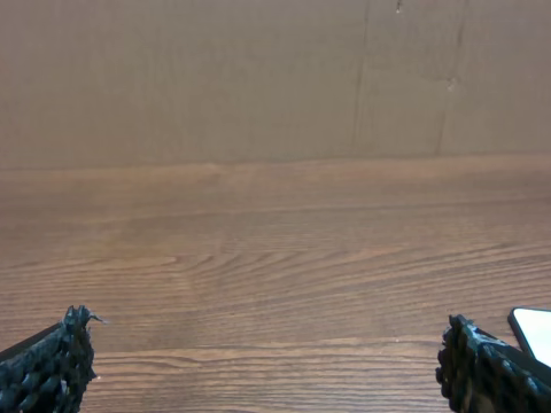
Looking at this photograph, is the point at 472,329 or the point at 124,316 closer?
the point at 472,329

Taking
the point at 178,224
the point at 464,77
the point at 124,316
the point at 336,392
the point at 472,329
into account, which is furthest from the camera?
the point at 464,77

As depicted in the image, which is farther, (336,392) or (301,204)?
(301,204)

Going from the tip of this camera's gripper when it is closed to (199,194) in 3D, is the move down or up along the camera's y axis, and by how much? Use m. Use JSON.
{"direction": "up", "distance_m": 0.051}

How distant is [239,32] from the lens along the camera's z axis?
530 mm

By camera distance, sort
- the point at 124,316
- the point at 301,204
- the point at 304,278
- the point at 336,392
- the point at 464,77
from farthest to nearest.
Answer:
the point at 464,77 → the point at 301,204 → the point at 304,278 → the point at 124,316 → the point at 336,392

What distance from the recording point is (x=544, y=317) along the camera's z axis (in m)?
0.309

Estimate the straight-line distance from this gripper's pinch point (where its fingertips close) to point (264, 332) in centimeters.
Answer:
22.8

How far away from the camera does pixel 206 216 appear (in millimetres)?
476

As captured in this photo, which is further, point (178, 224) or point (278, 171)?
point (278, 171)

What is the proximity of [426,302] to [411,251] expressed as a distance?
0.076 m

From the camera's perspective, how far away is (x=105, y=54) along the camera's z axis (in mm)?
533

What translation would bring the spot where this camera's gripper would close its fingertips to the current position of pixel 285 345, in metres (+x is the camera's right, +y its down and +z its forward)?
(0.010, 0.078, 0.203)

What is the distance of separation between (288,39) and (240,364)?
444 mm

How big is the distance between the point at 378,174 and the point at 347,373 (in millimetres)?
358

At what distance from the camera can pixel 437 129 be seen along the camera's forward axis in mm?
613

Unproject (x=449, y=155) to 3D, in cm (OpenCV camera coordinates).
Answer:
(29.5, -8.7, 63.4)

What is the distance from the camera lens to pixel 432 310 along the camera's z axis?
0.329 metres

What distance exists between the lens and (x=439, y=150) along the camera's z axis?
0.630 m

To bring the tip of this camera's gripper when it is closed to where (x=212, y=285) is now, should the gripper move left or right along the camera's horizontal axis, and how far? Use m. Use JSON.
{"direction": "left", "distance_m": 0.059}

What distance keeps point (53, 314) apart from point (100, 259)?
8.1cm

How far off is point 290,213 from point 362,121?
0.745 feet

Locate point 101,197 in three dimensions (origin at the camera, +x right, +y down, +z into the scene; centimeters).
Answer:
(-24.5, -1.2, 52.1)

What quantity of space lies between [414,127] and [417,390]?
0.451 metres

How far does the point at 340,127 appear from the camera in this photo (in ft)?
1.981

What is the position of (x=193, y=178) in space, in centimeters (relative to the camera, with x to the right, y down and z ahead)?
(-12.6, -4.3, 57.2)

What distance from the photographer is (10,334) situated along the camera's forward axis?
0.311 meters
